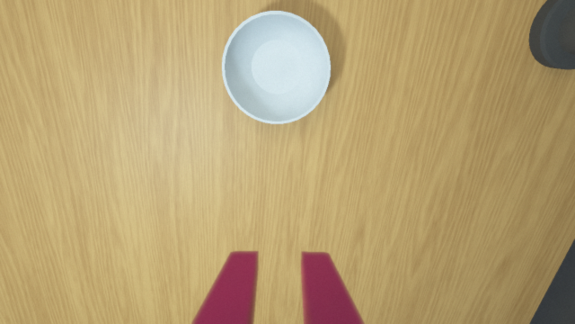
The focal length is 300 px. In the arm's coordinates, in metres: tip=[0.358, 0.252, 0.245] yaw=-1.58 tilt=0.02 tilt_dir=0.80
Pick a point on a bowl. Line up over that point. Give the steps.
Bowl: at (276, 67)
Where the gripper would land: (286, 79)
Offset right in the image ≈ -0.012 m
Offset up in the image ≈ 0.014 m
Image right, in the arm's axes = (cos(yaw), sin(yaw)) = (cos(-1.58), sin(-1.58)) = (-0.009, -1.000)
Image up, in the arm's axes = (-sin(yaw), cos(yaw)) = (1.000, -0.009)
Move = offset right · image right + offset up · image up = -0.012 · (-0.009, -1.000) + 0.014 · (1.000, -0.009) = (0.014, 0.012) m
Goal = tip + move = (0.358, 0.252) + (0.014, 0.012) = (0.372, 0.264) m
Length of the move = √(0.014² + 0.012²) = 0.018 m
Lined up before moving (within 0.02 m)? 0.018 < 0.02, so yes
